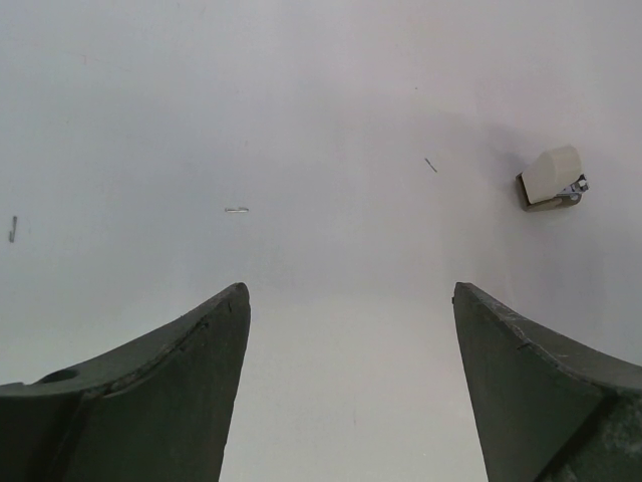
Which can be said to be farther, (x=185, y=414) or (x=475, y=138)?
(x=475, y=138)

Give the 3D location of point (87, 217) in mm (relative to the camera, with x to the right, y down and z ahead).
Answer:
(-111, -11, 217)

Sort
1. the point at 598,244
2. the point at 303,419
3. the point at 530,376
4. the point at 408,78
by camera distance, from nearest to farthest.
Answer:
the point at 530,376
the point at 303,419
the point at 408,78
the point at 598,244

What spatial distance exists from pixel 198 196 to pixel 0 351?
109 mm

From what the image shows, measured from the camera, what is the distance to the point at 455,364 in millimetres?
260

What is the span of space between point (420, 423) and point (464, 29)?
0.296 meters

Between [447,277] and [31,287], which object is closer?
[31,287]

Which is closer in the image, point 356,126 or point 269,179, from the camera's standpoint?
point 269,179

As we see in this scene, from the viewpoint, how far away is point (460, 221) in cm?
28.9

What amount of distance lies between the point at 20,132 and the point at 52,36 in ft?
0.185

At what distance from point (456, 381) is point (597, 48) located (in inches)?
13.94

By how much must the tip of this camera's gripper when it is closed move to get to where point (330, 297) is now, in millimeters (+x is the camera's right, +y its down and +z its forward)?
(-5, 13, 97)

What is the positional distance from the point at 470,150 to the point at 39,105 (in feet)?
0.857

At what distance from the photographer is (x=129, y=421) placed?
2.89 inches

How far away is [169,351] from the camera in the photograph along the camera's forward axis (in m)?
0.091

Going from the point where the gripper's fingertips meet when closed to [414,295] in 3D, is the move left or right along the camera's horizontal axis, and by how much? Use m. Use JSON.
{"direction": "right", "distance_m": 0.047}

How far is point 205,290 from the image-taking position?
22.6cm

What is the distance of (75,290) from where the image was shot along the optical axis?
0.681ft

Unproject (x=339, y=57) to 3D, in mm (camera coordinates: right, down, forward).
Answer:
(13, -123, 291)

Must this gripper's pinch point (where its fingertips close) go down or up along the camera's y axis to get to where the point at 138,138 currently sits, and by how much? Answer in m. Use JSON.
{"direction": "up", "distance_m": 0.072}

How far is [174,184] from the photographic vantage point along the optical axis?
0.235m

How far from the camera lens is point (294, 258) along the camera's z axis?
0.245 meters

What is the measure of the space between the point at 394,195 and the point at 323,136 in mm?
58

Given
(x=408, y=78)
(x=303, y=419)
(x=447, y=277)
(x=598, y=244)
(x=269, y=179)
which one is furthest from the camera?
(x=598, y=244)

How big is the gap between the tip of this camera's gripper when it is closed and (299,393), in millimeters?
101

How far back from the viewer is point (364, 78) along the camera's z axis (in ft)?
0.962

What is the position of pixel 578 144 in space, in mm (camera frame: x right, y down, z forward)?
(218, -82, 348)
